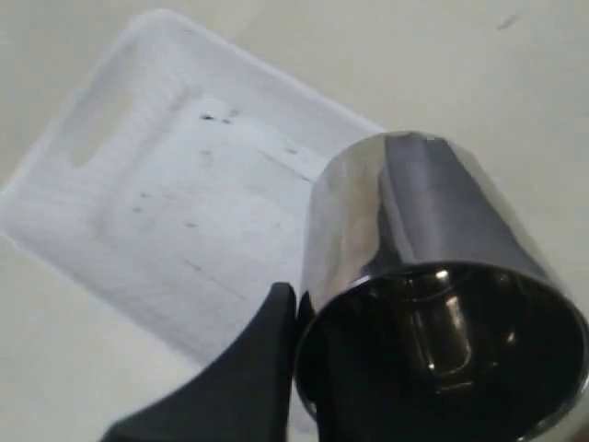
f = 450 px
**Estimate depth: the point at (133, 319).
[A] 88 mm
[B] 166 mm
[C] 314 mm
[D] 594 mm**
C

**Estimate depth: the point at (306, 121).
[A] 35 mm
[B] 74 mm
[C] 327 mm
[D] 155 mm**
C

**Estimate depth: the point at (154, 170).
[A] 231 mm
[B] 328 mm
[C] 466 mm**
B

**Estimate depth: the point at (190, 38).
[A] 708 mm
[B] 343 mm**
B

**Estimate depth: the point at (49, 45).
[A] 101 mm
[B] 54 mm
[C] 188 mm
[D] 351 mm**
D

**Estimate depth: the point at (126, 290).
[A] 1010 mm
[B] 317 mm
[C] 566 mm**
B

